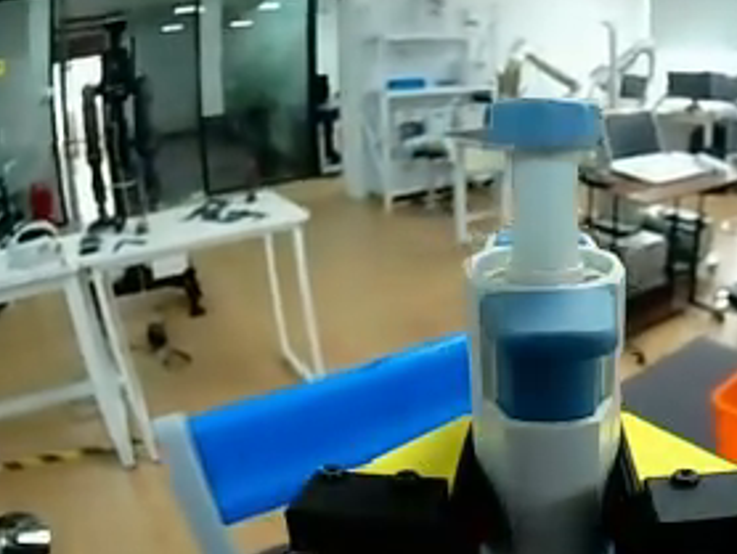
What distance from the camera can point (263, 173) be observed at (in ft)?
19.49

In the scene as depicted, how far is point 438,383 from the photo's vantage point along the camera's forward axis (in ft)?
1.24

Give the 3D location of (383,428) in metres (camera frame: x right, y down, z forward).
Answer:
(0.006, 0.099, 0.363)

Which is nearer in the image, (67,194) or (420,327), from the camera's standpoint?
(420,327)

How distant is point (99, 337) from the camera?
1.84 metres

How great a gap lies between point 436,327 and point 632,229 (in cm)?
117.4

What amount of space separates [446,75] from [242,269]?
2612mm

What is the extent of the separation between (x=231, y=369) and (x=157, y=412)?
0.42 m

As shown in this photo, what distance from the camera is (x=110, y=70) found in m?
2.69

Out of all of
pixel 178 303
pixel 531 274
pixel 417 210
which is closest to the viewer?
pixel 531 274

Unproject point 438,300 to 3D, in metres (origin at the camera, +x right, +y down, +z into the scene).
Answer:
(0.367, 0.125, 2.950)

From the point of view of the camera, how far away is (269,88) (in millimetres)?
5713

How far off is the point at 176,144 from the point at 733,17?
590.0 centimetres

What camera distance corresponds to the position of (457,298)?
2.95 meters

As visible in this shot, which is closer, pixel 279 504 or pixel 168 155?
pixel 279 504

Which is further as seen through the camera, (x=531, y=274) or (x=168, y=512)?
(x=168, y=512)

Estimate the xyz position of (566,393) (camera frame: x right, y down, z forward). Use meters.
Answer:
(0.029, 0.018, 0.080)

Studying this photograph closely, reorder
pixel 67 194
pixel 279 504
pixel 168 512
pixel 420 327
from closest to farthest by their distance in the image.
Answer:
pixel 279 504
pixel 168 512
pixel 420 327
pixel 67 194

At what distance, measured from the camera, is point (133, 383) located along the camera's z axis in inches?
77.18

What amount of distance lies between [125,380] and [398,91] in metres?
3.41

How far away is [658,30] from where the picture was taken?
17.454 feet

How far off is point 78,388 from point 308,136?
4.50 metres

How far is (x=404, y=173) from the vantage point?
4.75 metres
